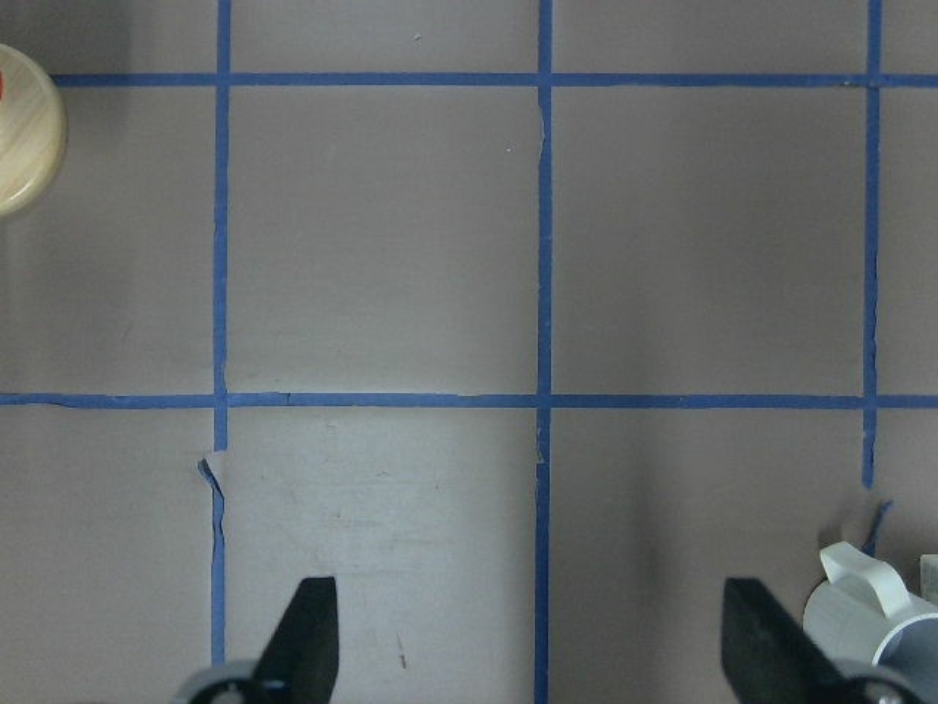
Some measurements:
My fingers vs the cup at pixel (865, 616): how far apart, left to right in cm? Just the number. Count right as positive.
+23.5
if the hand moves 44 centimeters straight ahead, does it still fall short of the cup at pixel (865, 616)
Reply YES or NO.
NO
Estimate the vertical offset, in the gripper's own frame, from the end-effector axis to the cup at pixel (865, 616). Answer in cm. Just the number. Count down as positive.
+13.9
